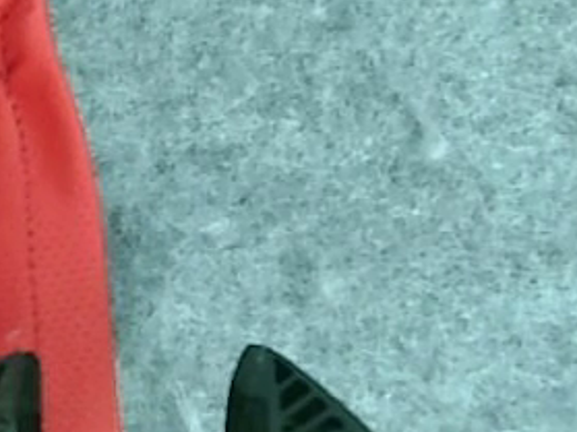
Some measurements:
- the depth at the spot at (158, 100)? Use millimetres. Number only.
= 166
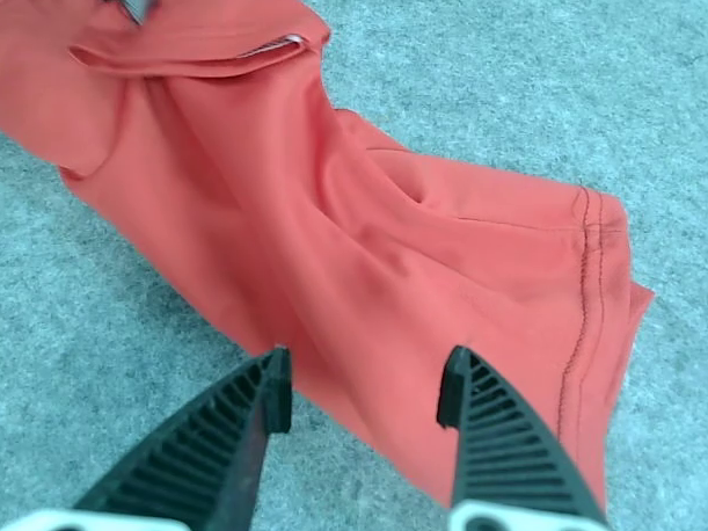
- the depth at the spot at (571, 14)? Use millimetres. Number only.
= 300
